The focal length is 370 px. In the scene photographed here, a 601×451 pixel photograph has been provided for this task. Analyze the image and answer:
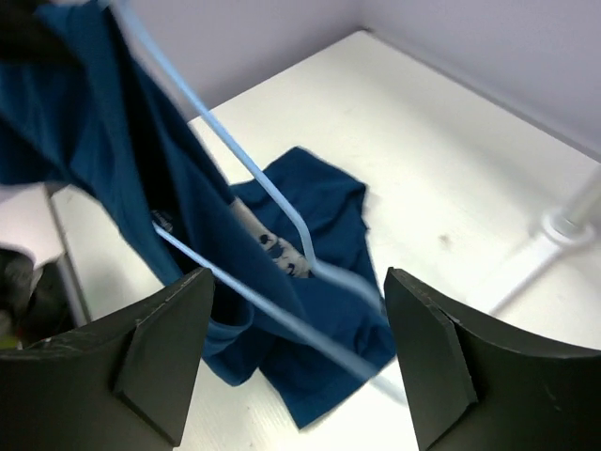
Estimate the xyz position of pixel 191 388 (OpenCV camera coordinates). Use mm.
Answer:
(-35, 54, 122)

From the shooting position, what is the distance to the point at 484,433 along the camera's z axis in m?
0.070

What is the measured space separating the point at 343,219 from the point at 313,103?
0.948 ft

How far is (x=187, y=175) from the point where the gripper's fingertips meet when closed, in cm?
10.9

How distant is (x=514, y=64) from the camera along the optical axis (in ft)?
1.870

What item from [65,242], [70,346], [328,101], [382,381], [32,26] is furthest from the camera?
[328,101]

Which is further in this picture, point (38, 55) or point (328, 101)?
point (328, 101)

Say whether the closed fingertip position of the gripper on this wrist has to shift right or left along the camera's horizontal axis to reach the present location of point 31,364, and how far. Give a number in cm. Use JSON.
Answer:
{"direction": "left", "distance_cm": 3.8}

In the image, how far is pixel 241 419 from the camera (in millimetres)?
399

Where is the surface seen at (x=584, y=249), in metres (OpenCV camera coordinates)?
(0.353, 0.031, 0.449)

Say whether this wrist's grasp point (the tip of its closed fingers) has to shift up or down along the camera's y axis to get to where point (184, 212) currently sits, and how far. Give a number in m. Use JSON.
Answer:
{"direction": "up", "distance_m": 0.028}

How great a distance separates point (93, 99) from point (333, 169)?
377mm

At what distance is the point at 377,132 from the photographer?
62.0cm

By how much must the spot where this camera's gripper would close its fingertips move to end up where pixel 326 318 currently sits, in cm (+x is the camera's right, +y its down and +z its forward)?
(3.4, 8.9, 27.8)

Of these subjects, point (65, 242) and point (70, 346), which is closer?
point (70, 346)

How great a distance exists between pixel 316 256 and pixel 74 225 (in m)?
0.417

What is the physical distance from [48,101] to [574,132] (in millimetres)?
660

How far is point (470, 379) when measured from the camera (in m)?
0.074

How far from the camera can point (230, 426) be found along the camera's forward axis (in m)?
0.397

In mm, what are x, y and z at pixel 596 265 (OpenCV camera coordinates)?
(356, 49, 434)

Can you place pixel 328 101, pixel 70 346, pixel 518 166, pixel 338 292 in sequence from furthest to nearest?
pixel 328 101 → pixel 518 166 → pixel 338 292 → pixel 70 346

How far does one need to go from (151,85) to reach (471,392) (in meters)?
0.208

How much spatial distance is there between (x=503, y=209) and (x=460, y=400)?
48.9 centimetres

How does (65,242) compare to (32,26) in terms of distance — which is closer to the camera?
(32,26)

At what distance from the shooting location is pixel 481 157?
1.824ft

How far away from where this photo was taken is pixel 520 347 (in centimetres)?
6.6

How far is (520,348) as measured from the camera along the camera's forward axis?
65 millimetres
